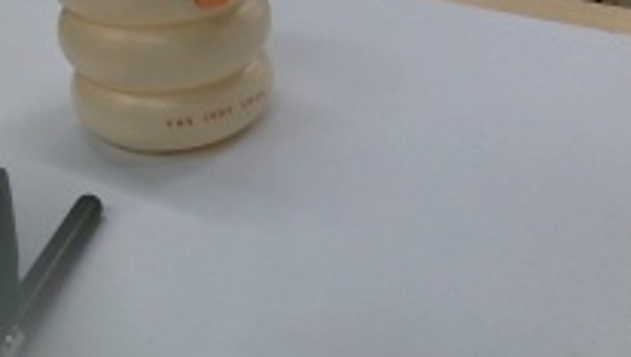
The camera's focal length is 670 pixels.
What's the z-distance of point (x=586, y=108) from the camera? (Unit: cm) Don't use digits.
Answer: thirty-five centimetres
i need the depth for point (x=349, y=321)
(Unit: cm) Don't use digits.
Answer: twenty-three centimetres
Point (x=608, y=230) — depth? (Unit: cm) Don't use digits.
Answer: twenty-seven centimetres
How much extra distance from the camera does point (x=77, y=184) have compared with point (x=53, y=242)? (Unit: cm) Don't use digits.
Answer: five centimetres
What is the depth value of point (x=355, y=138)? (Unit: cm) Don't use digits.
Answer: thirty-two centimetres
